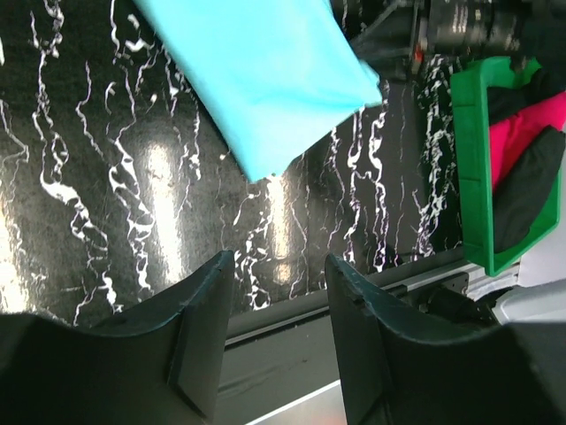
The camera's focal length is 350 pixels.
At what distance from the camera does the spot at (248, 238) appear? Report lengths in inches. 16.5 inches
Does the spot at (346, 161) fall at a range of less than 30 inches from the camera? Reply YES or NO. YES
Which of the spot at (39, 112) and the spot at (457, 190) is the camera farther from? the spot at (457, 190)
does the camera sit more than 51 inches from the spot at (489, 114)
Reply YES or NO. NO
